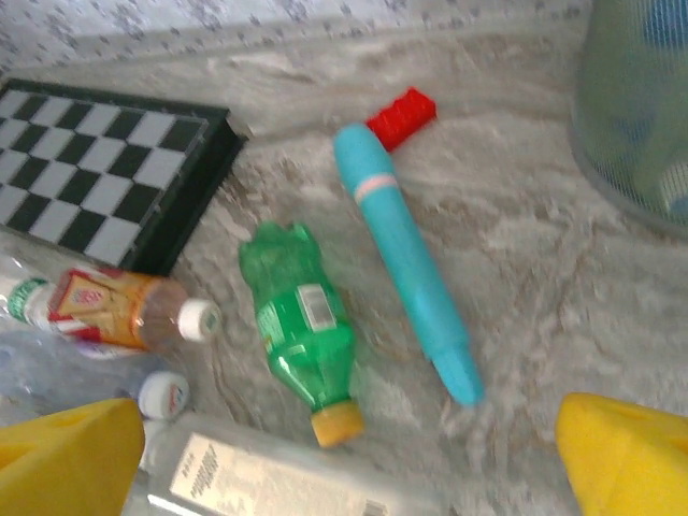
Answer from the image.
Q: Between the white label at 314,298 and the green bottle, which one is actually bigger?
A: green bottle
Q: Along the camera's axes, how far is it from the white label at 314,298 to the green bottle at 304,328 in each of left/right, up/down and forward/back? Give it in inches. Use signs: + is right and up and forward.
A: [-0.2, -0.7, -0.5]
